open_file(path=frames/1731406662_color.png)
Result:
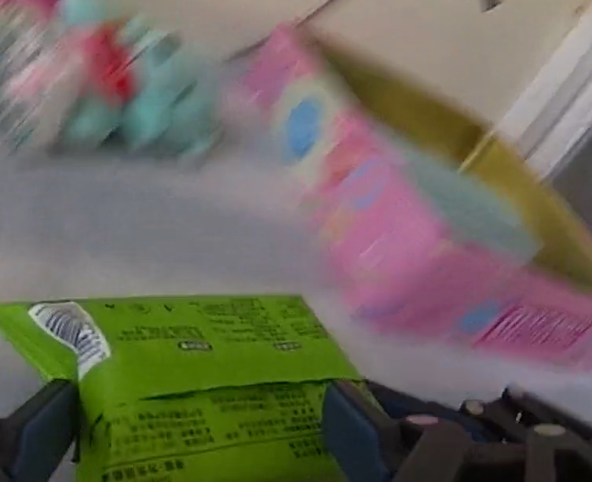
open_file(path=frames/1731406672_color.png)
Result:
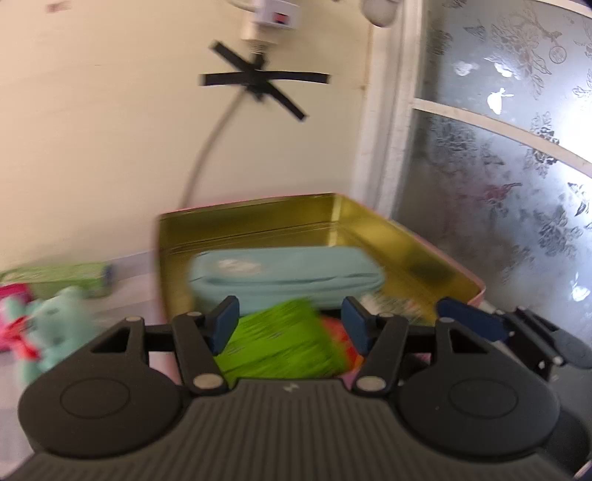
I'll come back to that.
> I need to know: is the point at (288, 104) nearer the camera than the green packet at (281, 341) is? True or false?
False
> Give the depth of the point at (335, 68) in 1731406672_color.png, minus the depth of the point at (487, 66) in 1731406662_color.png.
-264 mm
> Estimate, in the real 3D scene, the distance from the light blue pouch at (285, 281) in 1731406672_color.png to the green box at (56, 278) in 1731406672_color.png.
Approx. 301 mm
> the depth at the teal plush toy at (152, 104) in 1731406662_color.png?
Approx. 306 mm
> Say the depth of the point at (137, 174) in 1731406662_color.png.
Approx. 313 mm
